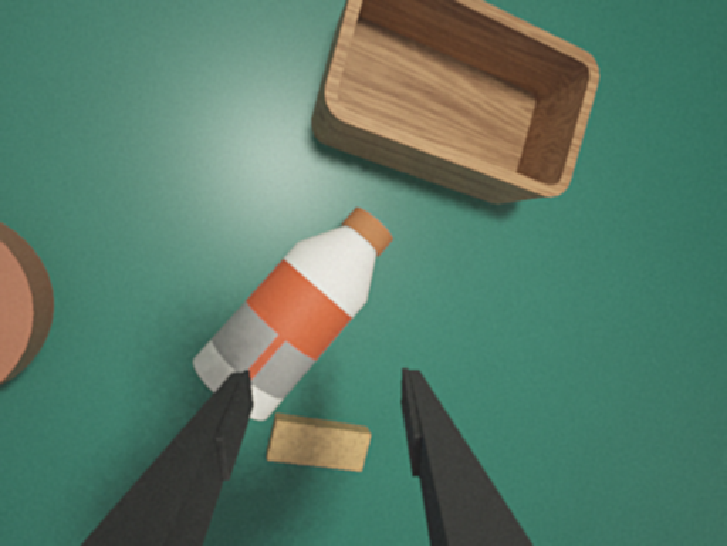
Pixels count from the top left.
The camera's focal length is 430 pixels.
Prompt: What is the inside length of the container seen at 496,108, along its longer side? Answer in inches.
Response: 5.5

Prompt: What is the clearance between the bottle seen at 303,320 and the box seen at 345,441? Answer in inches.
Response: 0.6

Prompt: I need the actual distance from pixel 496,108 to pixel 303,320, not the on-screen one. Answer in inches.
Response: 7.8

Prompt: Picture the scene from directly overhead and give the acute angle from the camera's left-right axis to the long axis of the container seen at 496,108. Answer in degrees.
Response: 16

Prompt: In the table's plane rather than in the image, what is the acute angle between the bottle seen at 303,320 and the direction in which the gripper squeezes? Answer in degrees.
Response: 47

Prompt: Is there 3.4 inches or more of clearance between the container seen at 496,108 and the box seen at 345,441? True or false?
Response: True

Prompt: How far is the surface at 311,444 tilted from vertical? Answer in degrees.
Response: 90

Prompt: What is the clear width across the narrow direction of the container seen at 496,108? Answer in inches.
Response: 3.0

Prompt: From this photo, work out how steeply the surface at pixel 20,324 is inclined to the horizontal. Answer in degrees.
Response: 0

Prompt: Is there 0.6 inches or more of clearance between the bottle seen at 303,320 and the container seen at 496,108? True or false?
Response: True

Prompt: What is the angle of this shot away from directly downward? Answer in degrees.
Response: 15

